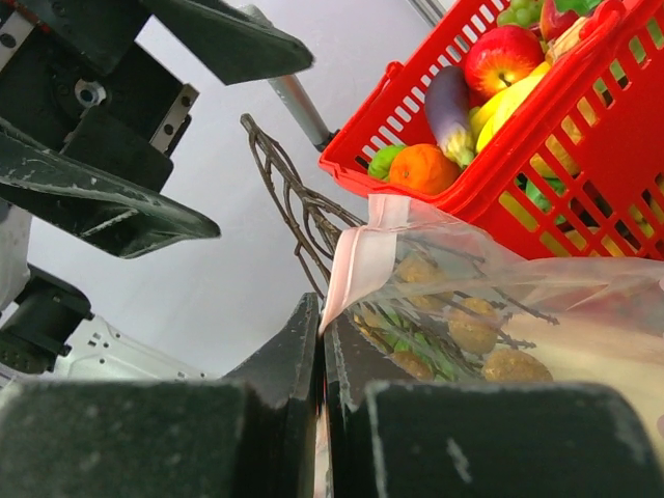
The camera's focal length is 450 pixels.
Q: If you measured from the camera, would the spot at (199, 323) or the spot at (389, 89) be closer?
A: spot at (389, 89)
Q: Need the closer of the spot at (105, 230) and the spot at (411, 133) to the camera.
A: spot at (105, 230)
Q: Compared with the spot at (480, 143), is the spot at (119, 116) farther from the camera? (Y/N)
A: N
Q: What's the z-distance of the spot at (552, 233) from the camera, in centimetres?
A: 31.0
Q: The spot at (389, 89) from the spot at (105, 230), distance, in centimetres?
A: 41.6
Q: Report the point-to-point distance between the spot at (552, 233) and the spot at (480, 143). Use centimetres.
A: 12.6
